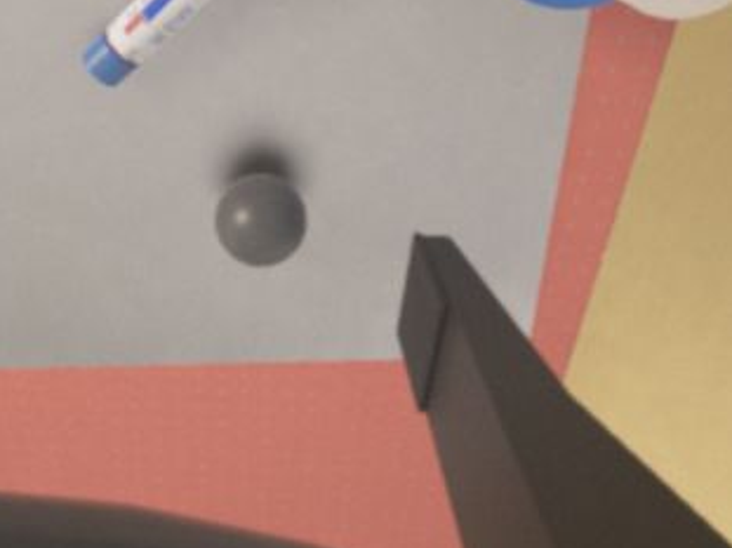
What's the camera's distance to pixel column 704, row 182?
Answer: 1.428 m
Please verify whether the lens is less than 0.1 m from the ball located at column 260, row 219.
Answer: No
closer to camera: pixel column 224, row 412 or pixel column 347, row 245?
Answer: Pixel column 347, row 245
Which one is less deep in the scene, pixel column 304, row 502 or pixel column 671, row 186?
Answer: Pixel column 304, row 502
